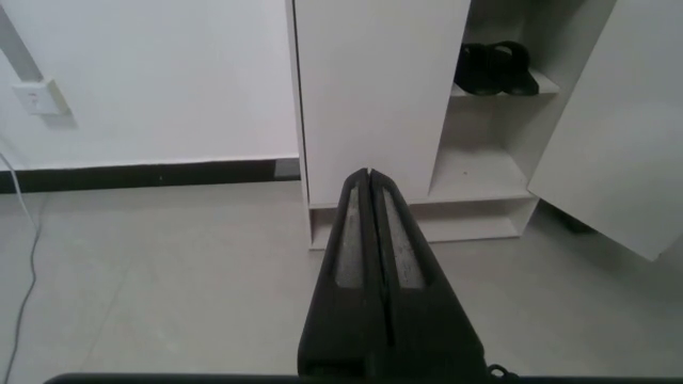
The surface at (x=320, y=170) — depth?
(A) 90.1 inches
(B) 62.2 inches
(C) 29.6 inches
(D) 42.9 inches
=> (C) 29.6 inches
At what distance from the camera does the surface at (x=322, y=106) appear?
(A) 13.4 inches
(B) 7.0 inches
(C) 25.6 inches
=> (C) 25.6 inches
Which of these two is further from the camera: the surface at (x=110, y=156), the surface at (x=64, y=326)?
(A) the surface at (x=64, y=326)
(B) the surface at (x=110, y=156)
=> (B) the surface at (x=110, y=156)
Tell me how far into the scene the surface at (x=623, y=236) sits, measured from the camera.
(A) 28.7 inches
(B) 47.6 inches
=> (A) 28.7 inches
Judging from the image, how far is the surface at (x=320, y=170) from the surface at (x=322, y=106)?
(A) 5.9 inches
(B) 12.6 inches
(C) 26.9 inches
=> (A) 5.9 inches
